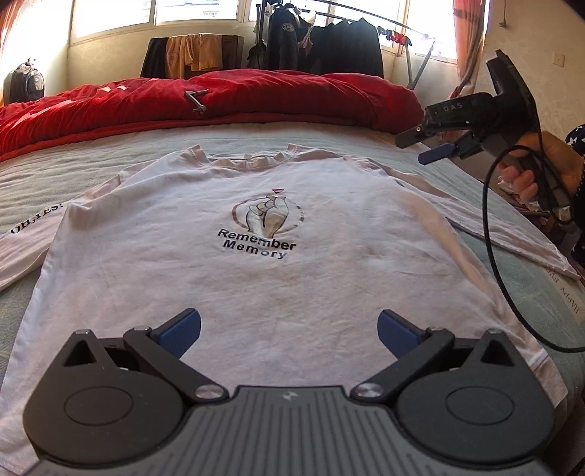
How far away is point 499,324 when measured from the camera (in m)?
0.203

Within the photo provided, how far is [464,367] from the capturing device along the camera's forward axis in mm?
61

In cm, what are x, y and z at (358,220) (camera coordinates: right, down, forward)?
(7.8, -3.1, 30.1)

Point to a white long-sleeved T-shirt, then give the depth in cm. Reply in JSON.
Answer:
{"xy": [263, 278], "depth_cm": 22.2}

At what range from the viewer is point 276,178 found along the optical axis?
384 millimetres

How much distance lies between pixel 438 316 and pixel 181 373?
209 mm

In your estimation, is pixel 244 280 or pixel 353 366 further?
pixel 244 280

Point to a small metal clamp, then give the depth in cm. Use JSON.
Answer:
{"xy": [196, 101], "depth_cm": 64.3}

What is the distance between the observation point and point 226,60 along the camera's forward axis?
4.748 feet

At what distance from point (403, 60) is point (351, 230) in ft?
8.955

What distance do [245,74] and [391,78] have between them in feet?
7.451

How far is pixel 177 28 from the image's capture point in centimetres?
157.0

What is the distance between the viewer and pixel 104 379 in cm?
5.5

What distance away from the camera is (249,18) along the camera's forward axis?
1.710m

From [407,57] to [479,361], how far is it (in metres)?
2.799

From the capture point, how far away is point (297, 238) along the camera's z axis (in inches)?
10.51

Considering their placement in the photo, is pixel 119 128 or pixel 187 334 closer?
pixel 187 334

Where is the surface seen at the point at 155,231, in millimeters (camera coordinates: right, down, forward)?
(-135, -15, 252)

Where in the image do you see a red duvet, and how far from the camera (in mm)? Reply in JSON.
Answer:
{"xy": [219, 99], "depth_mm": 652}

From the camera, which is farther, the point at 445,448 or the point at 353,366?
the point at 353,366

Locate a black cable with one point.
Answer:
[486,227]
